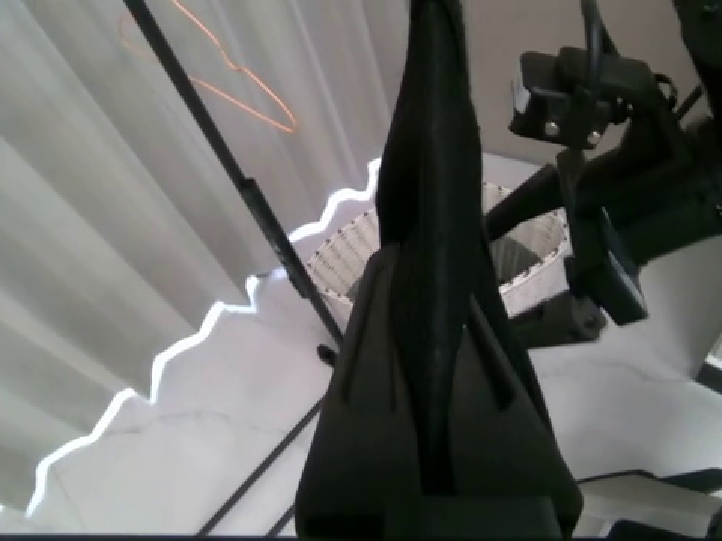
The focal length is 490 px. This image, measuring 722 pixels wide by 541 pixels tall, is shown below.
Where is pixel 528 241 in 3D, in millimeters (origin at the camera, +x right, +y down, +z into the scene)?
(372, -64, 1077)

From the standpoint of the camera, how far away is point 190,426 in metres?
1.40

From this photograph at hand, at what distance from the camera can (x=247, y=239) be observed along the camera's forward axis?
5.393 feet

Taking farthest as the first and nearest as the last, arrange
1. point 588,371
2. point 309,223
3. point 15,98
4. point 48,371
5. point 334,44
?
1. point 309,223
2. point 334,44
3. point 48,371
4. point 588,371
5. point 15,98

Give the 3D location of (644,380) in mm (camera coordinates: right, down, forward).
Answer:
(679, 265, 1155)

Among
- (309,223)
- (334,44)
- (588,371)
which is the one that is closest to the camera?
(588,371)

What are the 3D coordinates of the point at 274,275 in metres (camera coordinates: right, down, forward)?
(-0.295, 0.019, 1.695)

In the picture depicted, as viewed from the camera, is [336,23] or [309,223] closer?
[336,23]

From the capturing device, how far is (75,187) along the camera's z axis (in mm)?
1210

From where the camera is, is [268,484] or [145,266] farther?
[145,266]

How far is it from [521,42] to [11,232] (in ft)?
4.87

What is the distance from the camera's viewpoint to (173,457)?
1.34 meters

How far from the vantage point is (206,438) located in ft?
4.46

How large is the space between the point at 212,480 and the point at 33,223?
0.78 meters

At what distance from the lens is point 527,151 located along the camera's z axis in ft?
5.61

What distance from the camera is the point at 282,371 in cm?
143.7

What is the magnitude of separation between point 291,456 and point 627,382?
855 mm

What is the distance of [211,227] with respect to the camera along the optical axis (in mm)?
1525

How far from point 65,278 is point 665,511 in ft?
4.66

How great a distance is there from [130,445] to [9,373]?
14.57 inches

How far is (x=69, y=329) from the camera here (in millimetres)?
1350

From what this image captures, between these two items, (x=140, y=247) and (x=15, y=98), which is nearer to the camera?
(x=15, y=98)

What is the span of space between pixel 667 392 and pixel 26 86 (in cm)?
158.9
